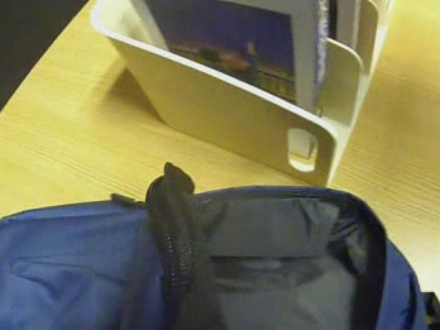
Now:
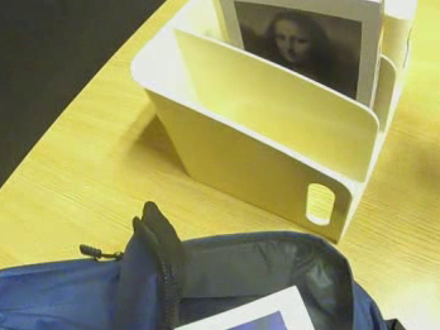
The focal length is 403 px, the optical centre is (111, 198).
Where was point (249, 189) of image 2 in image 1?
[229, 136]
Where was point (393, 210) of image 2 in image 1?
[381, 155]
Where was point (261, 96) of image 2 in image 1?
hidden
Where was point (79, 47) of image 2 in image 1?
[42, 2]
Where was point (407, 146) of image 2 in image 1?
[392, 89]
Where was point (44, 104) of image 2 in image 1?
[11, 62]
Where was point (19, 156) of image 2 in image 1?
out of view
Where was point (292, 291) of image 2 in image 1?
moved
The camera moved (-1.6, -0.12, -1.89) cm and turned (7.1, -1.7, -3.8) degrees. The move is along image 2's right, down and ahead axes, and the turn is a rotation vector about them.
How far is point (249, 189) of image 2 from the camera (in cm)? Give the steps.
Same point in image 1: (229, 136)
Lens distortion: too large to triangulate
Depth ≈ 43.6 cm
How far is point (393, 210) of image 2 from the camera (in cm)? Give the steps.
Same point in image 1: (381, 155)
Lens distortion: too large to triangulate
Depth ≈ 38.5 cm
